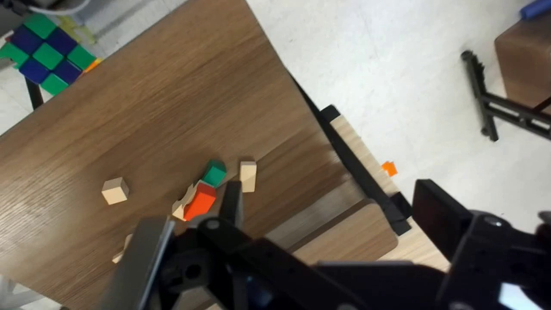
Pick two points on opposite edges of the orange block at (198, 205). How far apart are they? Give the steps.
Real size ≈ 6.5 cm
Opposite edges: (191, 218), (210, 186)
Size in the image = √((210 − 191)² + (218 − 186)²) = 37 px
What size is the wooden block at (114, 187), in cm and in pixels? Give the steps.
Real size ≈ 3.8 cm
Opposite edges: (112, 179), (118, 202)
Size in the image = √((118 − 112)² + (202 − 179)²) = 24 px
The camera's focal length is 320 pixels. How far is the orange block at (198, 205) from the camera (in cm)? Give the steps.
Depth = focal length × real size ÷ size in the image = 320 × 6.5 ÷ 37 = 56.2 cm
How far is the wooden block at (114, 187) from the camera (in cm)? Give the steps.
Depth = focal length × real size ÷ size in the image = 320 × 3.8 ÷ 24 = 50.7 cm
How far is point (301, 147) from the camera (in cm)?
59.5
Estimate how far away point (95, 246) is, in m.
0.586
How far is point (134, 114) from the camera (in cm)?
48.8
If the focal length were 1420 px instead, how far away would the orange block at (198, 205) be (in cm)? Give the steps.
Depth = focal length × real size ÷ size in the image = 1420 × 6.5 ÷ 37 = 249.5 cm
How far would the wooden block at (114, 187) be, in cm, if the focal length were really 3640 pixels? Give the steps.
Depth = focal length × real size ÷ size in the image = 3640 × 3.8 ÷ 24 = 576.3 cm
